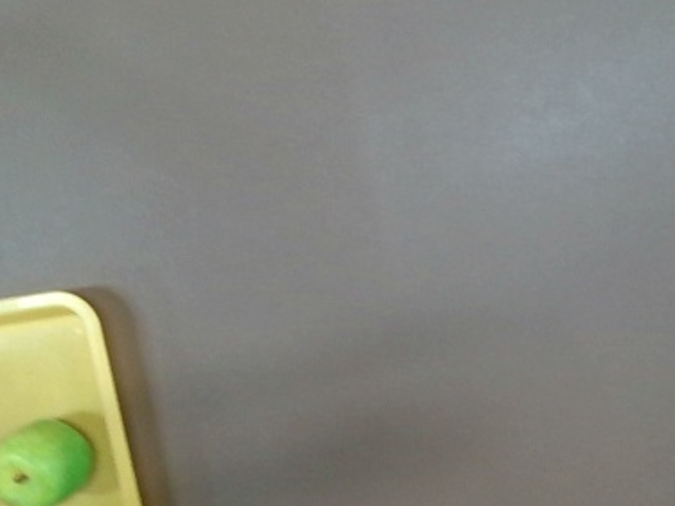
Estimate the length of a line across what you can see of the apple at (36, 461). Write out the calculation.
Physical size ~ 7.4 cm
Edge pixels: (14, 432), (65, 500)
Size in the image = sqrt((65 - 14)**2 + (500 - 432)**2) = 85 px
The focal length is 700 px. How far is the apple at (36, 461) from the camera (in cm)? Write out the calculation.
Distance = focal length * physical size / size in the image = 700 * 7.4 / 85 = 60.9 cm
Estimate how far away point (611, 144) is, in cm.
60.5
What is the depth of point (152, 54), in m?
0.607
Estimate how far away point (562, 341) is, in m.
0.633
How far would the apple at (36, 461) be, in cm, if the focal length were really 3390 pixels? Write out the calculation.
Distance = focal length * physical size / size in the image = 3390 * 7.4 / 85 = 295.1 cm
